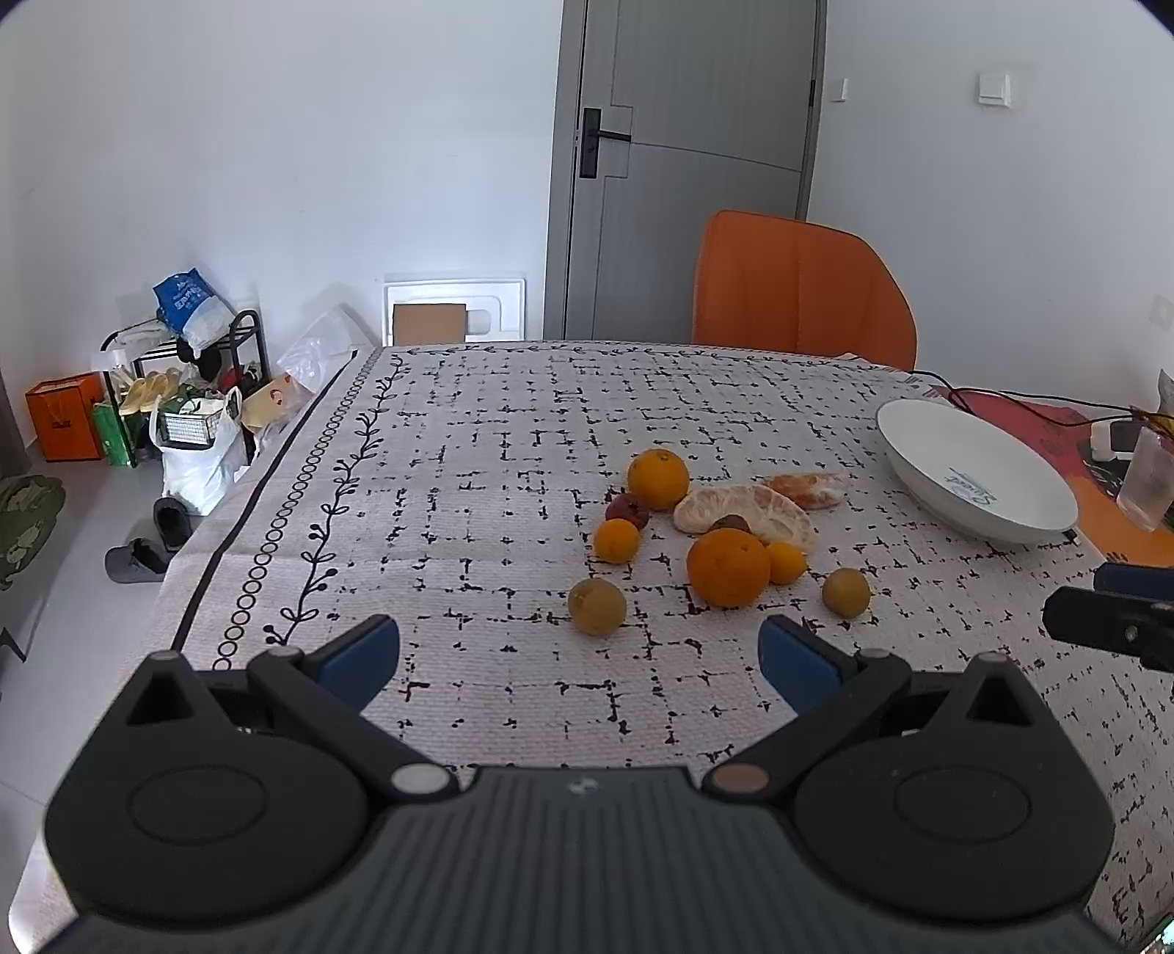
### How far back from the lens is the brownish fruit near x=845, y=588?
25.9 cm

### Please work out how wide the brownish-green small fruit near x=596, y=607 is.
2.7 cm

